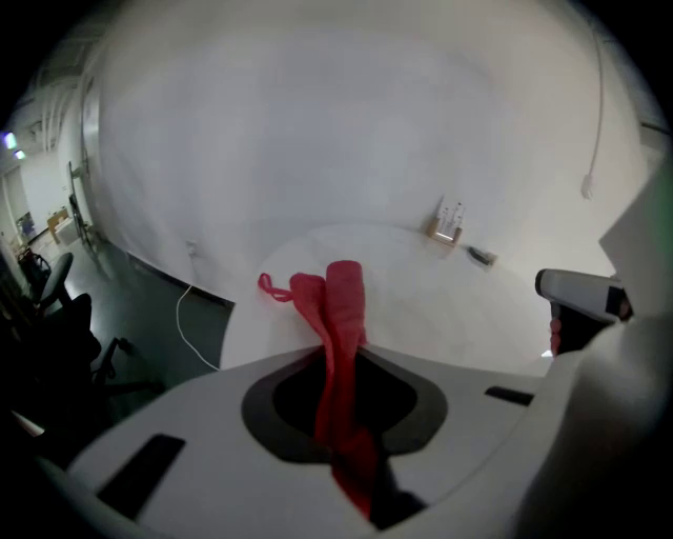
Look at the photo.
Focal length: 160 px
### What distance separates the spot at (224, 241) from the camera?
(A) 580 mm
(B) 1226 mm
A

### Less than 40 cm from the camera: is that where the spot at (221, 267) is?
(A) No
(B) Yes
A

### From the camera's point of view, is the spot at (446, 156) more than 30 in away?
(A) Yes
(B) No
B

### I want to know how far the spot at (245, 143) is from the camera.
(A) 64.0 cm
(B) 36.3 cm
B

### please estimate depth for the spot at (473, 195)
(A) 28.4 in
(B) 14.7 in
B

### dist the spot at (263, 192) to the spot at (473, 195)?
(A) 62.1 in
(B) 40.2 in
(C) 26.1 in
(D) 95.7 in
C

